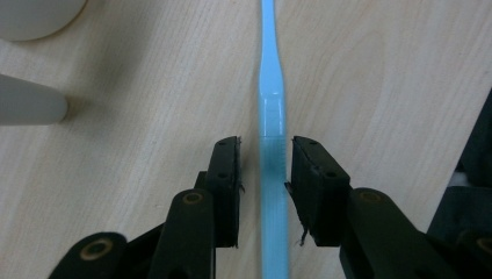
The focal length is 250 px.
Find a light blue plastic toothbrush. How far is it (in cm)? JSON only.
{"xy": [270, 86], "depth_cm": 11.6}
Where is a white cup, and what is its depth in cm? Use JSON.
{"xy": [33, 104], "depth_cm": 9.6}
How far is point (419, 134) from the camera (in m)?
0.123
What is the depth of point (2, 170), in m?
0.120
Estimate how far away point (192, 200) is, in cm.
6.7
